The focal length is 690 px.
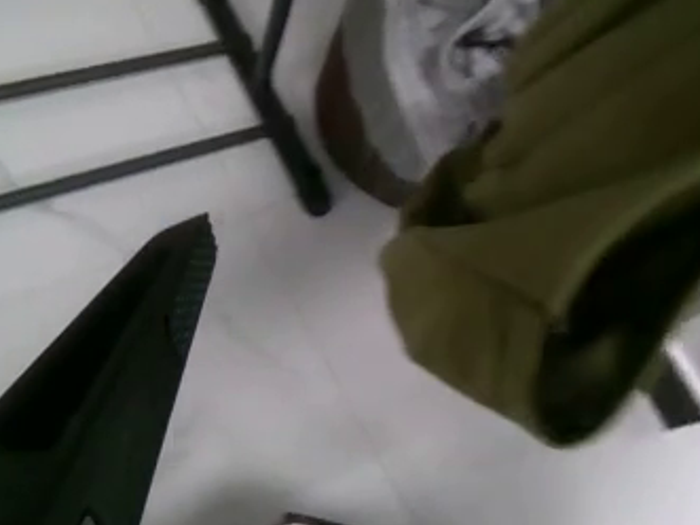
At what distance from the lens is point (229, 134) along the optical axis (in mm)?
953

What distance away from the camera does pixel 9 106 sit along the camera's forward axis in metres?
0.893

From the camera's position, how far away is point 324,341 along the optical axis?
0.895 m

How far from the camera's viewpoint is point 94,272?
2.772 feet

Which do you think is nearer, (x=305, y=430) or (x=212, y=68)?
(x=305, y=430)

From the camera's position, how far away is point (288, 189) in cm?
95.8

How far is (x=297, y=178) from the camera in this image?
0.944 metres

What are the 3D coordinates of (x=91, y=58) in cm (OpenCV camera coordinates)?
(-33.9, -27.2, 95.0)

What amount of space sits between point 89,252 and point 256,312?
0.685ft

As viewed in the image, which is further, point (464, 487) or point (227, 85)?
point (227, 85)

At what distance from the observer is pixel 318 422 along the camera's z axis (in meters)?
0.856

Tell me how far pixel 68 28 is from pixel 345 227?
1.493 feet

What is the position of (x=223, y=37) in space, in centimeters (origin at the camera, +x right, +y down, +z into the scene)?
(-17.6, -31.9, 99.4)

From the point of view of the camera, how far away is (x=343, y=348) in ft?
2.950

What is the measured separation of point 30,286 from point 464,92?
564 mm

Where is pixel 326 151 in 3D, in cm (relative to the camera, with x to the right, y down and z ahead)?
(-2.9, -15.5, 97.4)

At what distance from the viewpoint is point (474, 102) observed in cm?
52.7

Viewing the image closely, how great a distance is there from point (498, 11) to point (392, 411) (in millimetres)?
543

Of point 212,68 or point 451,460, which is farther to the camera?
point 212,68

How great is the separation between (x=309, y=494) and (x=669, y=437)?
1.815 ft

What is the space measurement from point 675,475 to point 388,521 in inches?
18.03
